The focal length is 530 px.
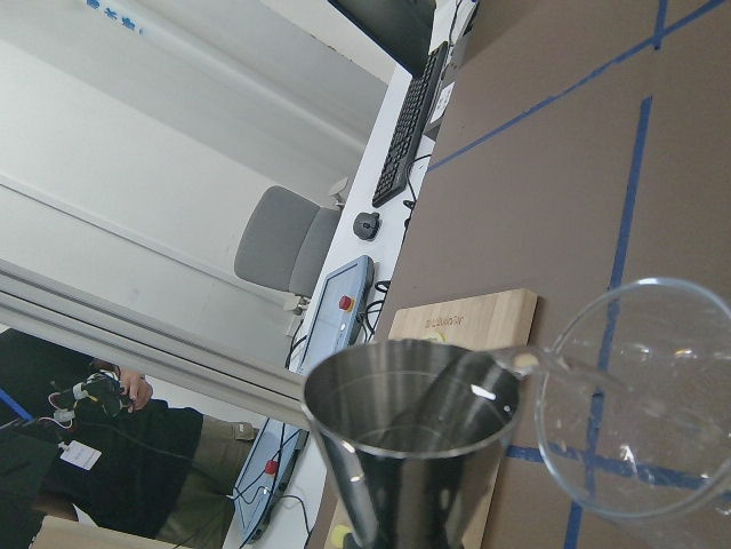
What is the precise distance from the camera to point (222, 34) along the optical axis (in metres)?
2.400

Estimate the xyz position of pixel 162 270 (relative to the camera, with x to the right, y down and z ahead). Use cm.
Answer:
(-95.5, -3.3, 249.7)

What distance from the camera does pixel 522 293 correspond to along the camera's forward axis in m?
0.483

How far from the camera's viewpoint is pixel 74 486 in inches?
50.30

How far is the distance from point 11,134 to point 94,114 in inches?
13.72

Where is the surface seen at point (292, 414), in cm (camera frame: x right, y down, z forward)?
(-9.2, 17.1, 66.5)

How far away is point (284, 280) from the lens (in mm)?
2248

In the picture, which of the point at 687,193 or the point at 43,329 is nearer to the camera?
the point at 687,193

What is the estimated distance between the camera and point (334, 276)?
1.260m

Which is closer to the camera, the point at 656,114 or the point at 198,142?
the point at 656,114

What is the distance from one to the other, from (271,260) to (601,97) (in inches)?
72.23

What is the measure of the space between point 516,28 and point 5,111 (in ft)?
7.884

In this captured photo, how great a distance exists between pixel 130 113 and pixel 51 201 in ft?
1.824

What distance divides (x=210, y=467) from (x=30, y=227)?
1.483 metres

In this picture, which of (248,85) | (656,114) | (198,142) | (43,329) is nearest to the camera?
(656,114)

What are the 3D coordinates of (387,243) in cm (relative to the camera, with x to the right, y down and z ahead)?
(4.6, -7.4, 114.1)

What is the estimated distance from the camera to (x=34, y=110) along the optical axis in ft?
7.759

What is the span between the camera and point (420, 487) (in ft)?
0.571

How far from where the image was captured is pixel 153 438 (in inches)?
58.94

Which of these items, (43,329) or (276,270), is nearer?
(43,329)

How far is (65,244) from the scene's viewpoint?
2.345 meters

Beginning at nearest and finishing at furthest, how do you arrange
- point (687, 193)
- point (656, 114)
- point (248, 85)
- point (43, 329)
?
point (687, 193) → point (656, 114) → point (43, 329) → point (248, 85)

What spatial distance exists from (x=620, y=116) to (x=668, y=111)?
0.176 feet
